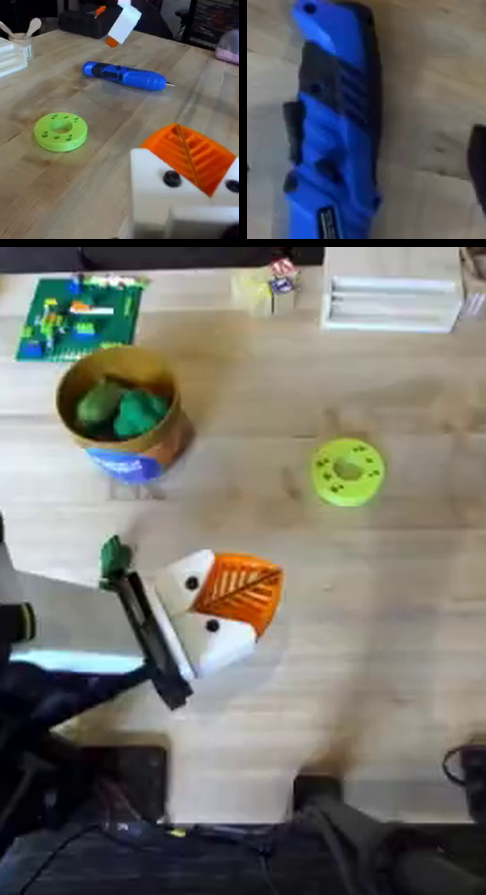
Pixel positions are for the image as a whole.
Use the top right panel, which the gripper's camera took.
From the viewpoint of this photo, the screwdriver near (330, 166) is 10.9 inches away.
The camera's distance to the spot at pixel (485, 103) comes out to 13.2 inches.
distance from the screwdriver near (330, 166) to the spot at pixel (430, 24) is roughly 4.5 inches
Of the two, the spot at pixel (349, 207) and the spot at pixel (372, 226), the farther is the spot at pixel (372, 226).
Straight-line distance, the spot at pixel (485, 103) to the spot at pixel (372, 226): 4.2 inches.
From the viewpoint of this photo, the spot at pixel (475, 19) is 13.1 inches away.
The spot at pixel (417, 138) lies at roughly 12.9 inches from the camera.
Of the spot at pixel (295, 235) and the spot at pixel (430, 24), the one nearer the lens is the spot at pixel (295, 235).
